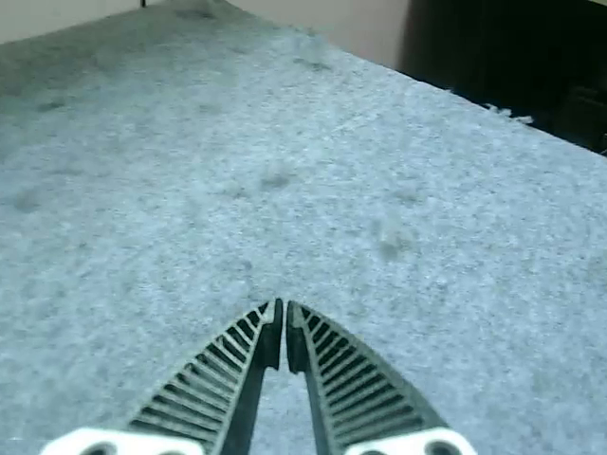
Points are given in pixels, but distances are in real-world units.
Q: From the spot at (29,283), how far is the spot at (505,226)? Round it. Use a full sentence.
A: The vector from the spot at (29,283) to the spot at (505,226) has a length of 28 cm.
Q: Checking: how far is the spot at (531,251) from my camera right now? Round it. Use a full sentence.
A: The image puts the spot at (531,251) at a depth of 26 cm.
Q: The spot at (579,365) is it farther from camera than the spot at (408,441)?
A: Yes
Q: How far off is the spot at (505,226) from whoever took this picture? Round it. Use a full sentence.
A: In camera coordinates, the spot at (505,226) has a depth of 28 cm.
